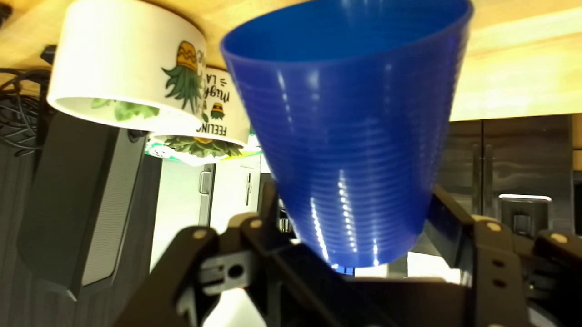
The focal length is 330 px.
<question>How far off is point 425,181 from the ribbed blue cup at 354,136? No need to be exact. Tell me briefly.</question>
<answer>Best guess: 40 mm.</answer>
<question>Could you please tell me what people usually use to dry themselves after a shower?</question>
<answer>A towel</answer>
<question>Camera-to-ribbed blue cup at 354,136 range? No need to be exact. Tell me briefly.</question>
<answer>I'd say 91 mm.</answer>
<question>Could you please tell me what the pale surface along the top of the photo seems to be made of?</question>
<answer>It seems to be made of light-coloured wood.</answer>
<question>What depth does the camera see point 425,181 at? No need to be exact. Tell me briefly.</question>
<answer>Close to 114 mm.</answer>
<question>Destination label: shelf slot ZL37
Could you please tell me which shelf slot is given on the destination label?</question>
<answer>ZL37</answer>
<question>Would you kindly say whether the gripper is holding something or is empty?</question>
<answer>Holding something</answer>
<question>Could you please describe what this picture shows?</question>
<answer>A black robotic gripper holds an object in front of a light wooden surface, with decorated white planters, cables and dark and pale furnishings or appliances in the background.</answer>
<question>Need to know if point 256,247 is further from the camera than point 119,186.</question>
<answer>No.</answer>
